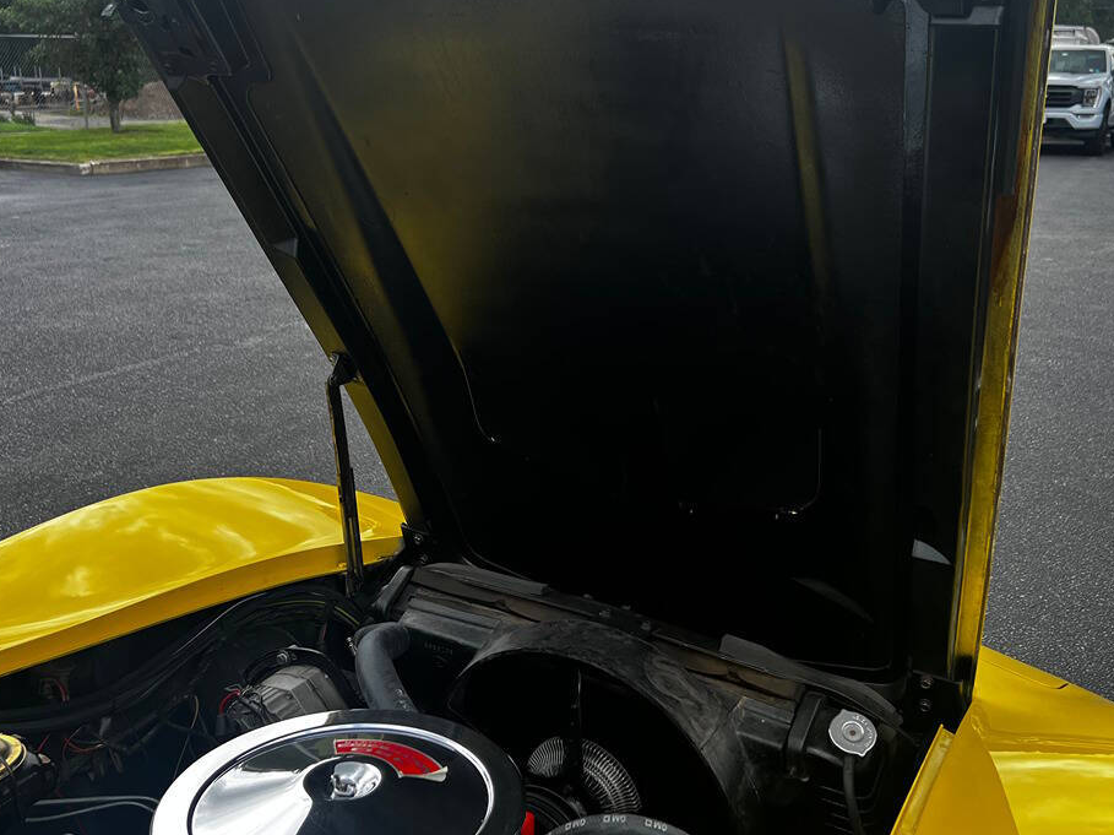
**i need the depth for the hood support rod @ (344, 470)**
Roughly 2.04 metres from the viewpoint.

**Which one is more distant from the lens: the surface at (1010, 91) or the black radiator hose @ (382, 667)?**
The black radiator hose @ (382, 667).

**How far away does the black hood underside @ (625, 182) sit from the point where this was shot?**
About 1.87 metres.

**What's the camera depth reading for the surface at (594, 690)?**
1.92 metres.

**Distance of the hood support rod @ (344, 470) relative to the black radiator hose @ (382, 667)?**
About 0.26 metres, straight-line.

